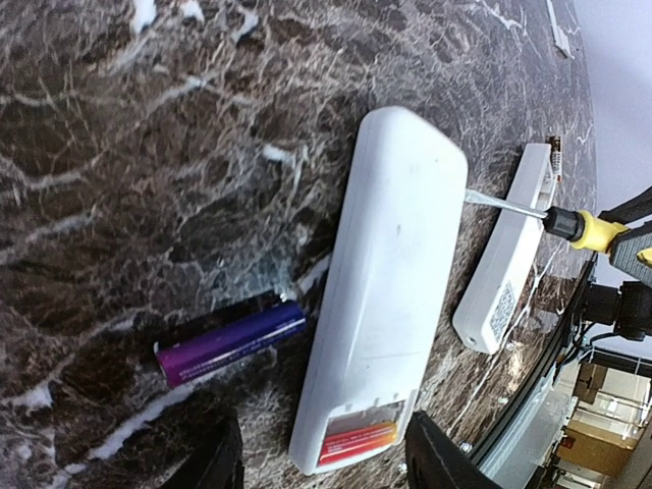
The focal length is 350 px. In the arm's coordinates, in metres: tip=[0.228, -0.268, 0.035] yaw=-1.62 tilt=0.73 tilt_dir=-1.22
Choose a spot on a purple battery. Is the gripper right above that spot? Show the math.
Purple battery: pixel (200, 356)
Spot straight below the gripper: (295, 408)
Error right in the picture: about -0.028 m
Error up in the picture: about 0.029 m
Picture right, in the arm's axes = (cos(yaw), sin(yaw)) = (cos(-1.62), sin(-1.62)) = (-0.049, -0.999)
Picture up, in the arm's axes = (-sin(yaw), cos(yaw)) = (0.999, -0.049)
Move = error right * picture right + error up * picture up = -0.028 * (-0.049, -0.999) + 0.029 * (0.999, -0.049) = (0.030, 0.027) m
Goal = tip + move = (0.228, -0.268) + (0.030, 0.027) = (0.258, -0.241) m
Length of the move = sqrt(0.030^2 + 0.027^2) = 0.040 m
Lined up (within 0.02 m)? 0.040 >= 0.02, so no
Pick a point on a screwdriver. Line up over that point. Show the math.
Screwdriver: pixel (587, 231)
Spot straight below the gripper: (295, 408)
Error right in the picture: about 0.127 m
Error up in the picture: about 0.052 m
Picture right, in the arm's axes = (cos(yaw), sin(yaw)) = (cos(-1.62), sin(-1.62)) = (-0.049, -0.999)
Picture up, in the arm's axes = (-sin(yaw), cos(yaw)) = (0.999, -0.049)
Move = error right * picture right + error up * picture up = 0.127 * (-0.049, -0.999) + 0.052 * (0.999, -0.049) = (0.046, -0.129) m
Goal = tip + move = (0.228, -0.268) + (0.046, -0.129) = (0.274, -0.397) m
Length of the move = sqrt(0.046^2 + (-0.129)^2) = 0.137 m
Lined up before moving (within 0.02 m)? 0.137 >= 0.02, so no
